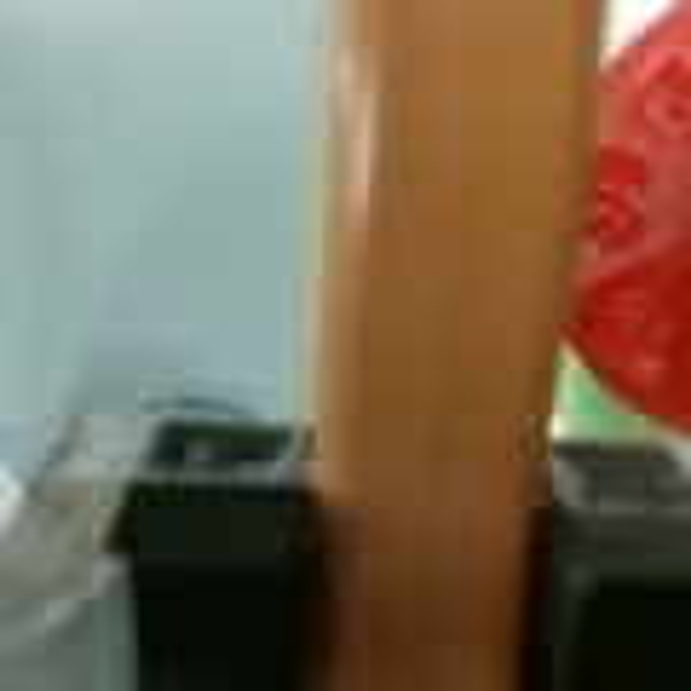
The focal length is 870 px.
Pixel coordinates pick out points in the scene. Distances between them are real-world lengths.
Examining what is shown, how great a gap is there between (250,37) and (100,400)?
0.461 feet

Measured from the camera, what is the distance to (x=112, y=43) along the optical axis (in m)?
0.317

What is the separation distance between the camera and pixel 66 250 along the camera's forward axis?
344 mm

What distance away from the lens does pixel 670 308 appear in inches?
5.16

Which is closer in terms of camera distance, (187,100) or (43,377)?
(187,100)

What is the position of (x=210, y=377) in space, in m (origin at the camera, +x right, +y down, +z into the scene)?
(-0.051, 0.001, 0.274)

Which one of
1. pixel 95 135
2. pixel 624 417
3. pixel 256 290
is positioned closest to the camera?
pixel 624 417

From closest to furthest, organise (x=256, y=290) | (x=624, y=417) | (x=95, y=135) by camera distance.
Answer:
(x=624, y=417) → (x=256, y=290) → (x=95, y=135)

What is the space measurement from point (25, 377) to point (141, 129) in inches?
4.78

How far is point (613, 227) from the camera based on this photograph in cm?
13.7

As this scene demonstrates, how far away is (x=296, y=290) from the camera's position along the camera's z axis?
0.245m

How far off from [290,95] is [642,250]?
14.5 cm

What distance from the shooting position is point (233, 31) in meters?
0.267

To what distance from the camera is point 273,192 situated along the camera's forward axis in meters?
0.253

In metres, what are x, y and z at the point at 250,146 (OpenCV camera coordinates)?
(-0.037, -0.068, 0.261)

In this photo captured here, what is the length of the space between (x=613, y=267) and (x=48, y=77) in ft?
0.954

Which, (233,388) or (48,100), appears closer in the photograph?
(233,388)

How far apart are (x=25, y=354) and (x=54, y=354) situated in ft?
0.081

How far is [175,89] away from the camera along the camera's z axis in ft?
0.946

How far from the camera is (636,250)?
0.135 m

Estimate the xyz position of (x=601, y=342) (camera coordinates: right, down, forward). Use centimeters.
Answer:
(3.5, -0.5, 13.5)

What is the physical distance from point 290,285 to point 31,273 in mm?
168

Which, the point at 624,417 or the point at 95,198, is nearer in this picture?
the point at 624,417
